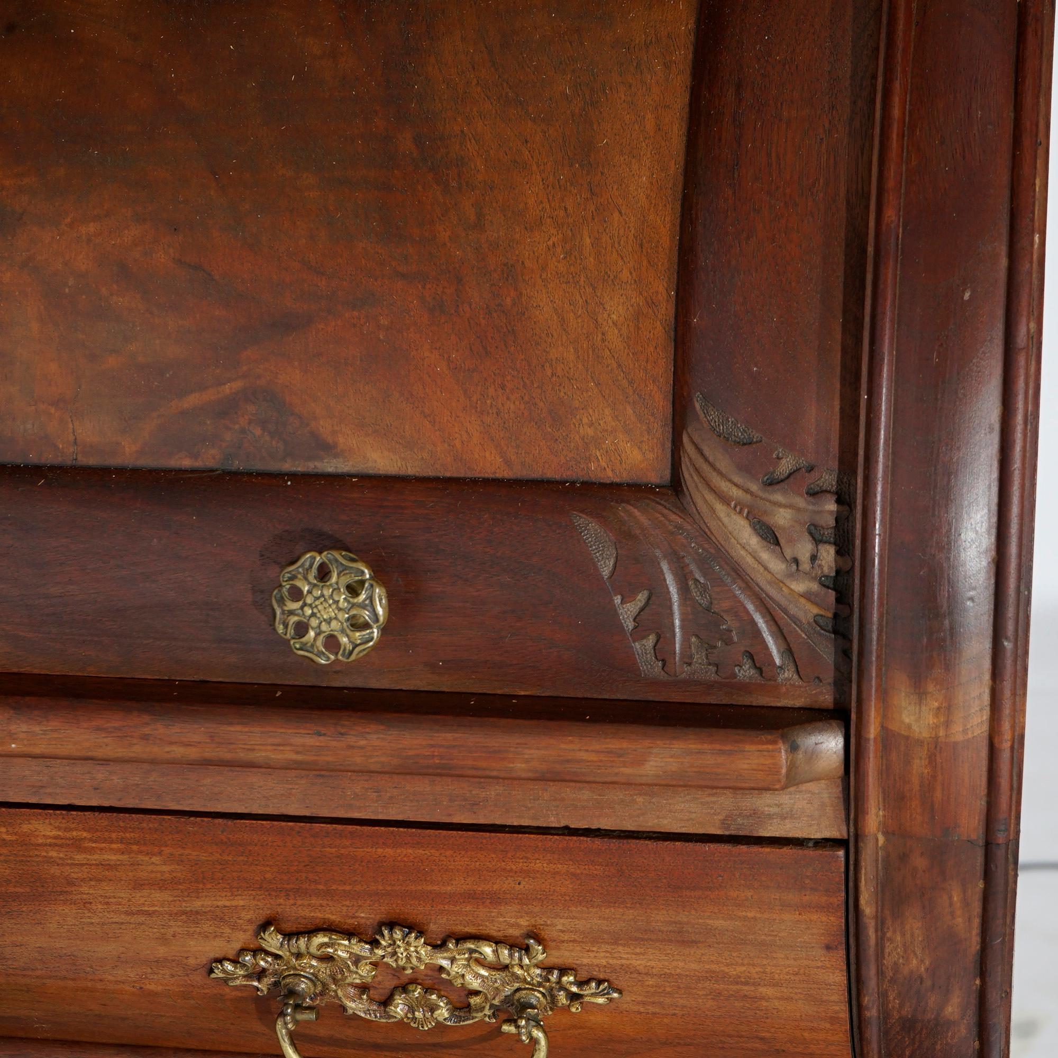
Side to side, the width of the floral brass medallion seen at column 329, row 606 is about 37 millimetres.
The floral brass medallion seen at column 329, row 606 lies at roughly 503 millimetres from the camera.
